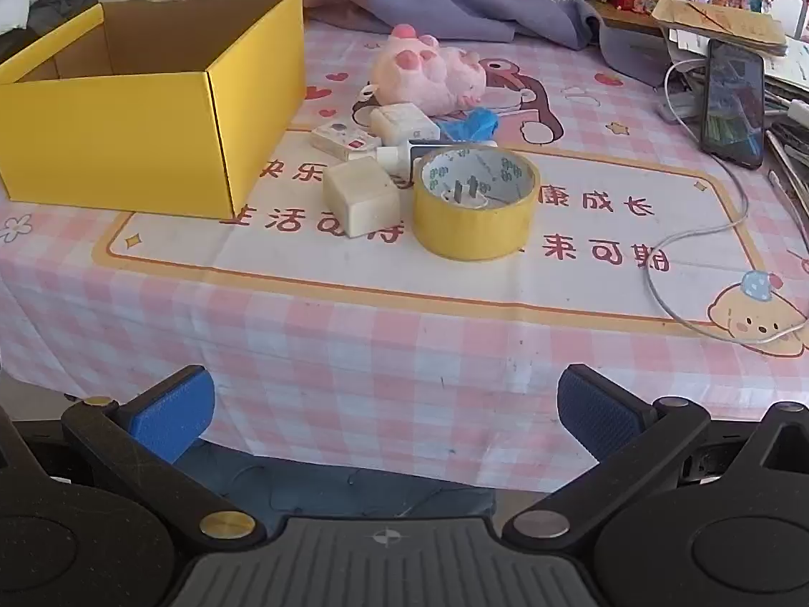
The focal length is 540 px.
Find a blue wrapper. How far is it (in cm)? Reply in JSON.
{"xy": [471, 122], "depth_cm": 46.4}
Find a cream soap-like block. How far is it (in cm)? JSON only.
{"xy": [361, 197], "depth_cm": 35.5}
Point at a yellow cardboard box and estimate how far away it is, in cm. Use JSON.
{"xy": [129, 124], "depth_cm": 33.2}
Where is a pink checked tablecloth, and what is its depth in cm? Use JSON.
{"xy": [401, 375], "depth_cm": 31.4}
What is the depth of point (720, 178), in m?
0.443
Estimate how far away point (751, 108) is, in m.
0.469
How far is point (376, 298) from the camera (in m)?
0.327
